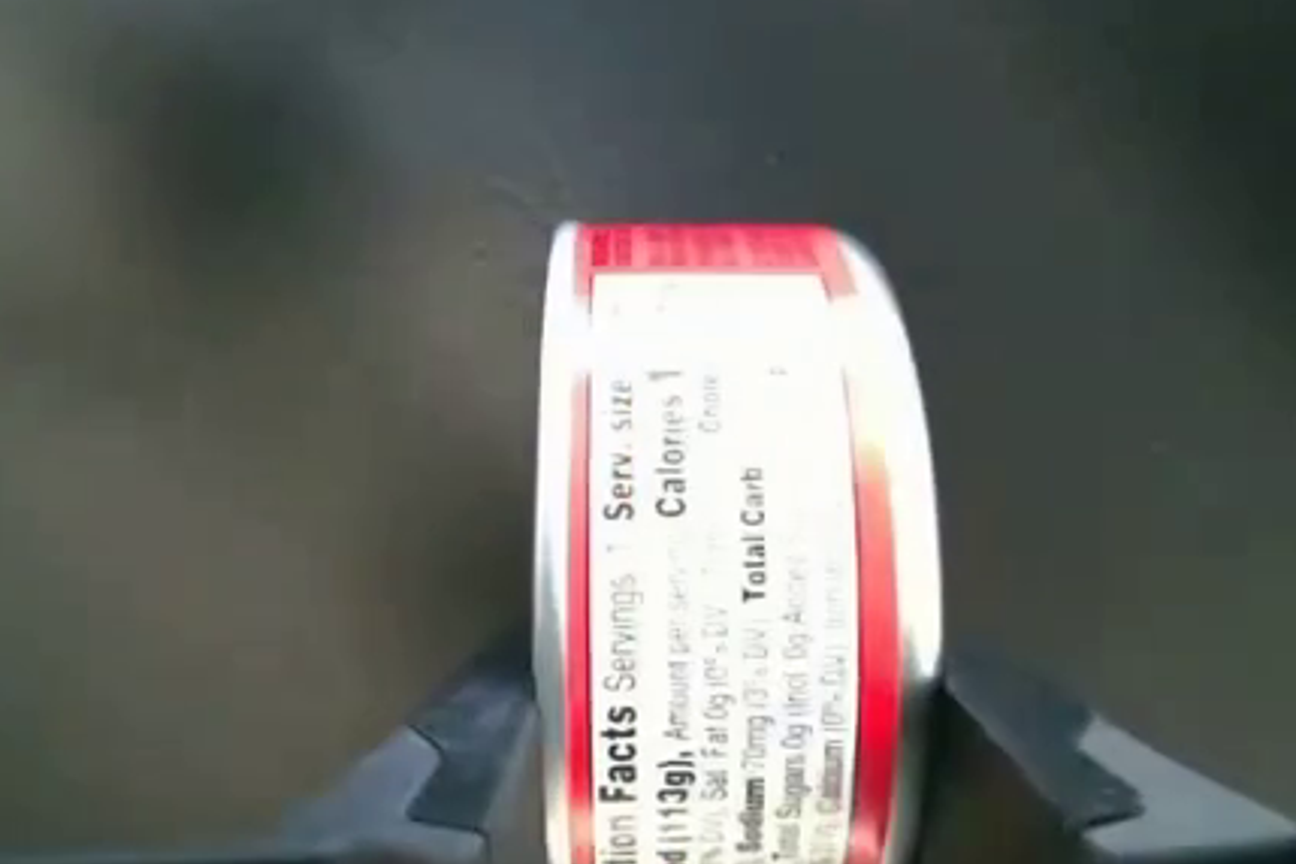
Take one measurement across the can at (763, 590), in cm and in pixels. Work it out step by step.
Real span ≈ 3.5 cm
Opposite edges: (536, 590), (941, 590)
Span in the image = 941 - 536 = 405 px
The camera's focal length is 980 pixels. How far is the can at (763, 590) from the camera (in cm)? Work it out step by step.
Depth = focal length * real span / span in the image = 980 * 3.5 / 405 = 8.5 cm
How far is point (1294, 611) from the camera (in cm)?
17.6
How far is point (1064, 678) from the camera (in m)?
0.177
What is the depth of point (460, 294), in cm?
17.6
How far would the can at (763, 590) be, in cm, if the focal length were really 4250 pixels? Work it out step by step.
Depth = focal length * real span / span in the image = 4250 * 3.5 / 405 = 36.7 cm
